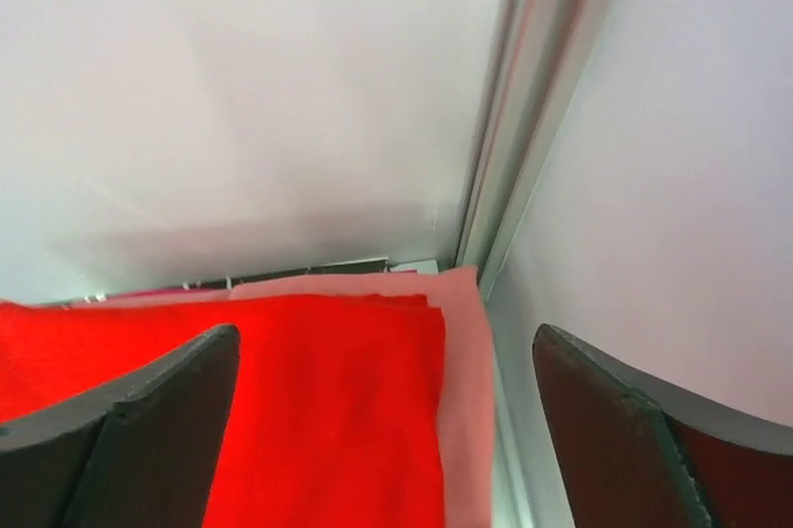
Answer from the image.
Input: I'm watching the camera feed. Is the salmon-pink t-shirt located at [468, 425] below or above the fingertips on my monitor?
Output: below
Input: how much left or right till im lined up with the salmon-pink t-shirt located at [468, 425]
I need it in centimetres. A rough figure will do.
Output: right: 4 centimetres
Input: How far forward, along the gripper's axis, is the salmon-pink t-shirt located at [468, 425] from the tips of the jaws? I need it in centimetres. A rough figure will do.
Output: 3 centimetres
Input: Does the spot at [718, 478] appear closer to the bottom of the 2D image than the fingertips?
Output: yes
